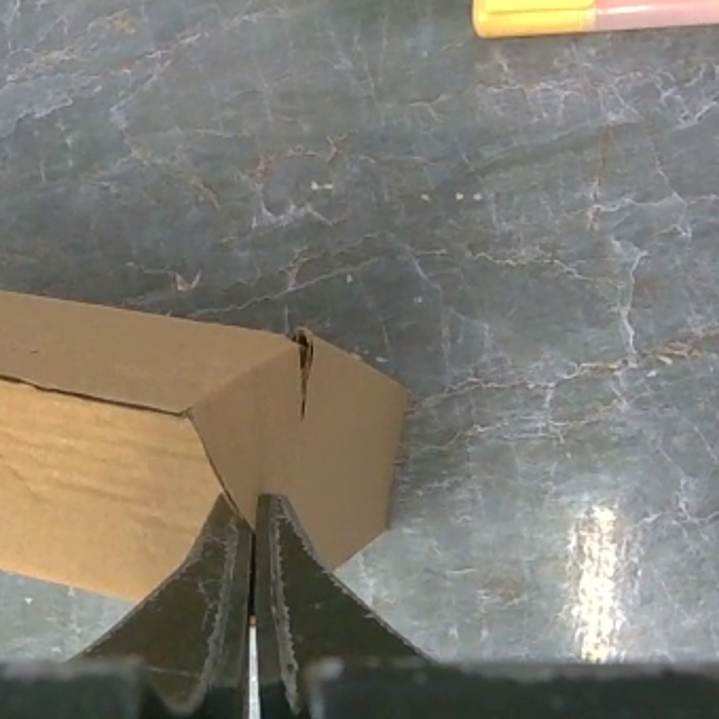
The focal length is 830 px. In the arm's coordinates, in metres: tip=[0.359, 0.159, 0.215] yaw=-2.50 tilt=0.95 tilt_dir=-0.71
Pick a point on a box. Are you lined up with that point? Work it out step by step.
Box: at (39, 436)
Going straight down, the gripper lands at: (398, 470)
Gap right in the image ≈ -0.052 m
Gap up in the image ≈ 0.014 m
Image right, in the arm's axes = (cos(yaw), sin(yaw)) = (cos(-2.50), sin(-2.50)) = (-0.801, -0.598)
Image up, in the arm's axes = (-sin(yaw), cos(yaw)) = (0.598, -0.801)
Move = gap right · image right + gap up · image up = -0.052 · (-0.801, -0.598) + 0.014 · (0.598, -0.801) = (0.050, 0.020) m
Goal = tip + move = (0.359, 0.159) + (0.050, 0.020) = (0.409, 0.179) m
Distance to move = √(0.050² + 0.020²) = 0.054 m
Lined up (within 0.02 m)? 0.054 ≥ 0.02, so no
